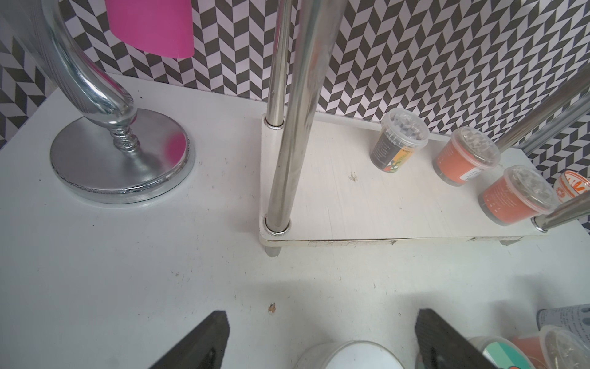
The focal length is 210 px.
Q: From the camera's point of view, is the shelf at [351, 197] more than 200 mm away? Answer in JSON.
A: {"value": true}
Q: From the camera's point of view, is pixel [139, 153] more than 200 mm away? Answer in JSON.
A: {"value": true}
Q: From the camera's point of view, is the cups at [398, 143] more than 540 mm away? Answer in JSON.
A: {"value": false}
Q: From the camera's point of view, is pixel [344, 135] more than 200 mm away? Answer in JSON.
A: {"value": true}
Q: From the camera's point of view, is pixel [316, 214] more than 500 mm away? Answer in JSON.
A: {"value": false}
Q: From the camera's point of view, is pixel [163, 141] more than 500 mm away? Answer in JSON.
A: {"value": false}
